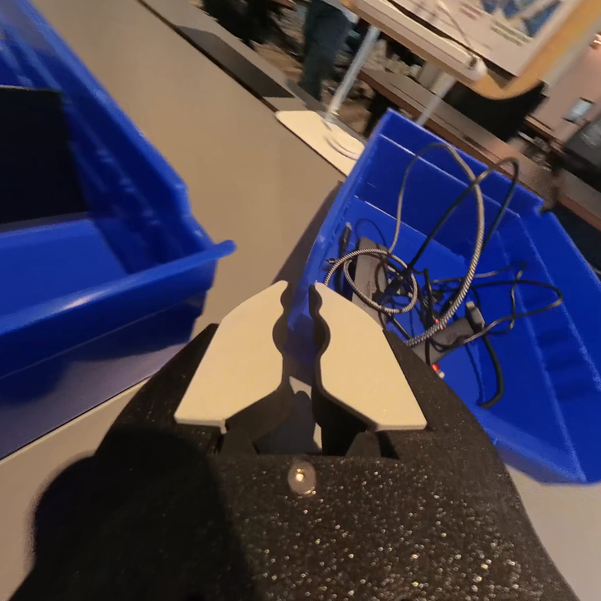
What's the distance from my viewpoint to the grey hub located at [370, 269] (inches)?
9.2 in
Need depth of the grey table located at [227, 162] from the camera. In inches, please.
11.7 in
Checking: how far is point [571, 307] from the dark hub located at [455, 335] (inches)?
3.5 in
Which is closest to the camera between point [119, 446] and the dark hub located at [455, 335]?
Point [119, 446]
Please tell me the depth of point [58, 386] as seen from the camera. In inches, please.
3.4 in
Where along the depth axis is point [482, 189], counting from the camera (inches)?
11.7 in
Let me know the depth of point [284, 76]. In inches, please.
21.8 in
